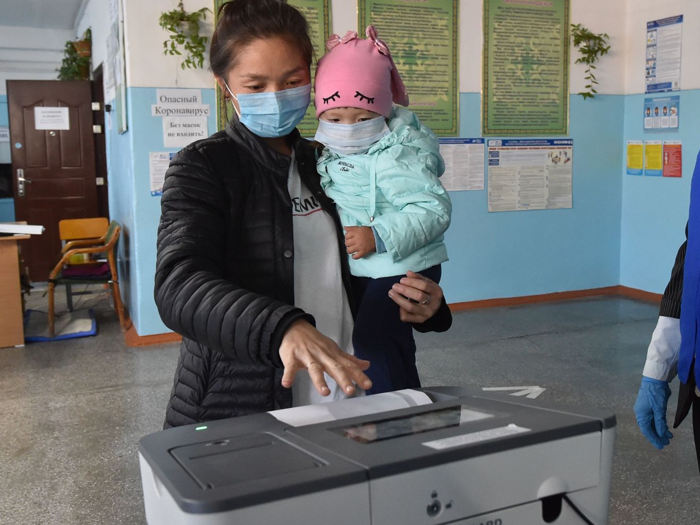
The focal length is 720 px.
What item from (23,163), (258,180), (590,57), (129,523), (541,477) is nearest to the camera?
(541,477)

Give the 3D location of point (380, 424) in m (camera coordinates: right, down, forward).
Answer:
(0.03, 0.17, 0.77)

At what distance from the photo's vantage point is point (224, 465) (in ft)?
2.18

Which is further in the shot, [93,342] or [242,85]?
[93,342]

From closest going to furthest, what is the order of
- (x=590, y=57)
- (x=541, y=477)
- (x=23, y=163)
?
(x=541, y=477) → (x=590, y=57) → (x=23, y=163)

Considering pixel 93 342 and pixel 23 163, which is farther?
pixel 23 163

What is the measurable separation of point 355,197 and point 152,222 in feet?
12.3

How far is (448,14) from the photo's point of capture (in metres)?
5.44

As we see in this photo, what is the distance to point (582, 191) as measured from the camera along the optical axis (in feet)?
19.8

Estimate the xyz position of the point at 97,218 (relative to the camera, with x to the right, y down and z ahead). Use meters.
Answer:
(-2.17, -0.38, 6.40)

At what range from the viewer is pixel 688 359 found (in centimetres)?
140

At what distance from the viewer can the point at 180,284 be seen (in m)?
1.00

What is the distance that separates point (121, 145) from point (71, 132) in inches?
88.3

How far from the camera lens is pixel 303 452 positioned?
69 centimetres

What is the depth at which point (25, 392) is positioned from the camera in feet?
13.5

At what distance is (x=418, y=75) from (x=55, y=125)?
13.2 ft

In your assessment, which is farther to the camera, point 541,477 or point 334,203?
point 334,203

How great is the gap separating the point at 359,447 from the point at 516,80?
5445mm

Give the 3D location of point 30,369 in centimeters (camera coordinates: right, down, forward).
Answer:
(-195, 65, 457)

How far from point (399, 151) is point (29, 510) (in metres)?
2.09

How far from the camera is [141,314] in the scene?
502cm

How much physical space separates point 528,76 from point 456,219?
4.29 ft

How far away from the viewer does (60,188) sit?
764 cm
